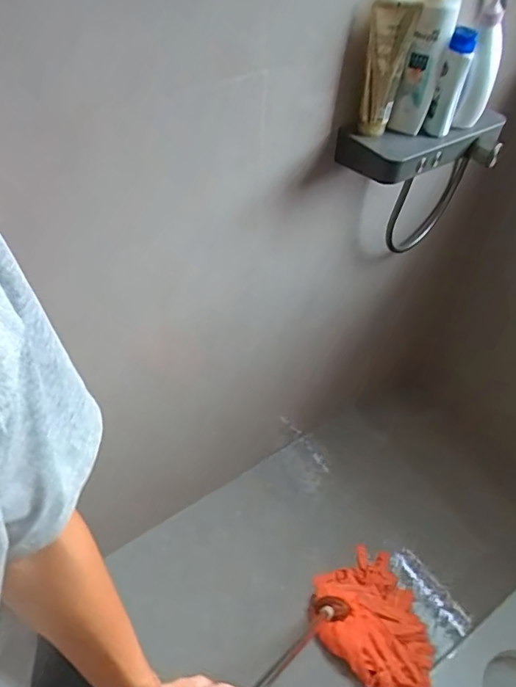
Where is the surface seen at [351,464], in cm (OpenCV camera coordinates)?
(37.4, 48.6, 200.3)

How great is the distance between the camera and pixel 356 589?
1359 mm

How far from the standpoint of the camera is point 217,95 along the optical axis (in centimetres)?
73.1

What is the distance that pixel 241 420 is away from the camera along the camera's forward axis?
209.0cm

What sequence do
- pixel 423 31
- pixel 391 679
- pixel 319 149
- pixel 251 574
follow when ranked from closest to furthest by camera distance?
pixel 423 31 → pixel 319 149 → pixel 391 679 → pixel 251 574

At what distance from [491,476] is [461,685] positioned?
736mm

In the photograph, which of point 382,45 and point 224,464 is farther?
point 224,464

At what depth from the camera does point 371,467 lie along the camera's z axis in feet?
6.43

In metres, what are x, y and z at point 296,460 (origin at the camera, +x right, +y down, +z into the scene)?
(0.122, 0.369, 1.580)

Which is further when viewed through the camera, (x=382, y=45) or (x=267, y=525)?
(x=267, y=525)

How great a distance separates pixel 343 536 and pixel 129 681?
1.13 m

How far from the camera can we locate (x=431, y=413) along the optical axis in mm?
1825

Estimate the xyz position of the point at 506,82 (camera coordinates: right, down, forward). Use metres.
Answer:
(0.629, -0.663, 1.272)

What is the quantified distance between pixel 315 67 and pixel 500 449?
145.3cm

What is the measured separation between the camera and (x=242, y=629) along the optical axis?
1.34m

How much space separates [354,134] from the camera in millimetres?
857

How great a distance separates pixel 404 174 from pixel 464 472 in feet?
4.35

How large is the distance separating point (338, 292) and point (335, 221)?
367 millimetres

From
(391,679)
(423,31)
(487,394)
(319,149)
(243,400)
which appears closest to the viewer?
(423,31)

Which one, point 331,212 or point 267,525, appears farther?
point 267,525

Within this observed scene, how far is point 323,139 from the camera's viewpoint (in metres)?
0.91

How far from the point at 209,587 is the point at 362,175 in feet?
3.76

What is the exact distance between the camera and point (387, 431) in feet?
6.32
